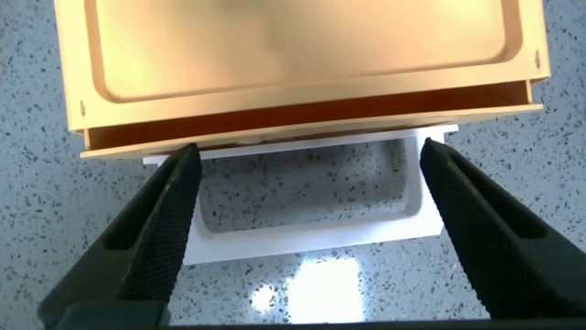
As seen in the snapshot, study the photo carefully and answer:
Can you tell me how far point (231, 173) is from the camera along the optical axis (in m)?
0.190

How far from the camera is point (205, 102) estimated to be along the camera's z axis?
111 mm

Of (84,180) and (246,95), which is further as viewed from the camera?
(84,180)

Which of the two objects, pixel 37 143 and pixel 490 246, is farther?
pixel 37 143

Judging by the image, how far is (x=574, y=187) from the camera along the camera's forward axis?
8.01 inches

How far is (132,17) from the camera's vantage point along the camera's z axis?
0.116m

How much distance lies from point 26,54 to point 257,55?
0.171 m

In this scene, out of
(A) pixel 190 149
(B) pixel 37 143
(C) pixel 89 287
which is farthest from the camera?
(B) pixel 37 143

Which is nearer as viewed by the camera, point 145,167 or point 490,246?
point 490,246

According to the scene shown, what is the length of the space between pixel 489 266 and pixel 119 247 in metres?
0.096

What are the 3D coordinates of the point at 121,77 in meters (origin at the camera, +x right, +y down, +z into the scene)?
(-0.066, -0.034, 0.113)

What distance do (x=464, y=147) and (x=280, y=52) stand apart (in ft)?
0.486

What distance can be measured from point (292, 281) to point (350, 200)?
6.4cm

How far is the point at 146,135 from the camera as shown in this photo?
0.430 ft

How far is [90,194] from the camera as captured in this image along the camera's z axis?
0.607 ft

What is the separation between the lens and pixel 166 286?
8.3 centimetres

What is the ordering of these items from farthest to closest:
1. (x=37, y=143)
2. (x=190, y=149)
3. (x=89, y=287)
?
(x=37, y=143) → (x=190, y=149) → (x=89, y=287)

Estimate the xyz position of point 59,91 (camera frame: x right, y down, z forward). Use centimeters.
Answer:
(-14.9, -4.7, 18.4)

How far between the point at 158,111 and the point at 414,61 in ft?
0.337

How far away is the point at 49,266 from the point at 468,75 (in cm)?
25.4

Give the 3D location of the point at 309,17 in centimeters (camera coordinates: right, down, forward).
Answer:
(0.7, -6.0, 12.0)

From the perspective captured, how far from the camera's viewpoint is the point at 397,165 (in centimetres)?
19.6

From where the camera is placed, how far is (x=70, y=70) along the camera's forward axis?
110 millimetres
